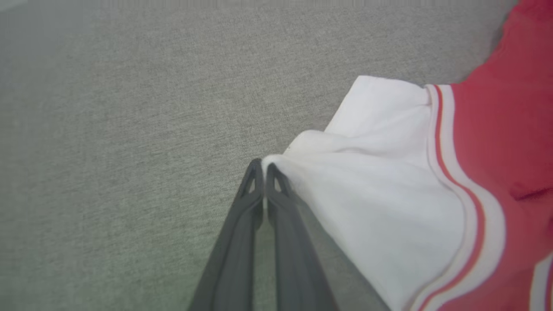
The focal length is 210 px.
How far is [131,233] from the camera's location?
12.0 cm

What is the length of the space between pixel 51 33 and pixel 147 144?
0.679 ft

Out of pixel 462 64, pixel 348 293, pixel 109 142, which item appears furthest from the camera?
pixel 462 64

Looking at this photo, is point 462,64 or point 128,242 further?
point 462,64

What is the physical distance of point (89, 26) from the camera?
20.4 cm

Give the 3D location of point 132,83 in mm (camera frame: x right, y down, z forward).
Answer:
(-114, -51, 162)

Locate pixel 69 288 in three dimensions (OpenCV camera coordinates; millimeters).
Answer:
(-116, 78, 109)

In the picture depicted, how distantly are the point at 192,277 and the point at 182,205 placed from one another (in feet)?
0.129

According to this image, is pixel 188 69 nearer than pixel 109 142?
No

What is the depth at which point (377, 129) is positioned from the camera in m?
0.141

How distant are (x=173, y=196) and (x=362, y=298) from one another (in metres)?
0.121

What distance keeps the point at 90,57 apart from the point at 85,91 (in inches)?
1.65

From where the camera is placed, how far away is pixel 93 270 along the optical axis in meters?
0.113

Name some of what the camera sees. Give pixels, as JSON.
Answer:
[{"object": "white sleeve", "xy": [371, 181]}]

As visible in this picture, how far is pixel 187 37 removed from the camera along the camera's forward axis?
0.600 feet

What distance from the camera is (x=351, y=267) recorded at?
0.116 metres

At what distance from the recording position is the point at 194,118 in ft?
0.482

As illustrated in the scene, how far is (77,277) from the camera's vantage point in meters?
0.111
